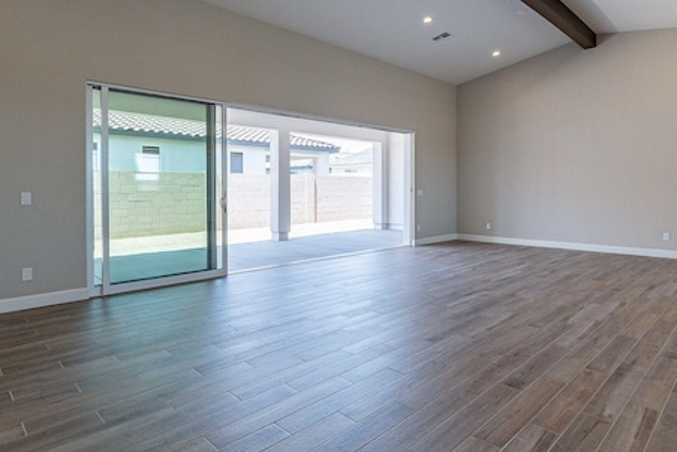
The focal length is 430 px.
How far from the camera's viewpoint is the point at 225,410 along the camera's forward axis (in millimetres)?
2314

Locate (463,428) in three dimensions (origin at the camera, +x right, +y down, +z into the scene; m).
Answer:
(0.59, 0.95, 2.12)

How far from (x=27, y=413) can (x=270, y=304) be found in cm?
223

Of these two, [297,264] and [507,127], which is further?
[507,127]

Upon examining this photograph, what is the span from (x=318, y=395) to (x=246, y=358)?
0.74 m

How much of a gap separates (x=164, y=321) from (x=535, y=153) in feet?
23.2

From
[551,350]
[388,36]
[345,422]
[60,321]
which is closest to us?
[345,422]

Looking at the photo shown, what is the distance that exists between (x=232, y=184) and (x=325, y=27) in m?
6.26

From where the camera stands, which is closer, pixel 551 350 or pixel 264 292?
pixel 551 350

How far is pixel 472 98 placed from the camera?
8842mm

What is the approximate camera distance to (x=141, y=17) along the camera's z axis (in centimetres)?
455

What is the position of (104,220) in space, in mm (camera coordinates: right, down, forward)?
(-2484, -71, 4653)

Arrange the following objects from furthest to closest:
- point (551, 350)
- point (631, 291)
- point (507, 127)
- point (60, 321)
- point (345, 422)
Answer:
point (507, 127), point (631, 291), point (60, 321), point (551, 350), point (345, 422)

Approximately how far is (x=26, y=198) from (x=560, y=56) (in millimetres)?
8224

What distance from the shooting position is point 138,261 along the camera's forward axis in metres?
5.00

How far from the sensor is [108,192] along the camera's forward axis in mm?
4666

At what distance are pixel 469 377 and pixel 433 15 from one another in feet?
16.8

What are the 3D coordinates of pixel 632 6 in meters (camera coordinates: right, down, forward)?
(4.11, -3.07, 5.74)

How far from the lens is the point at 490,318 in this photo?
382 cm

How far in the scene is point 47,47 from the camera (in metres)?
4.06

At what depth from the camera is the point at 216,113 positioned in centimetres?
538

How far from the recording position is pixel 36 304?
4.24 meters
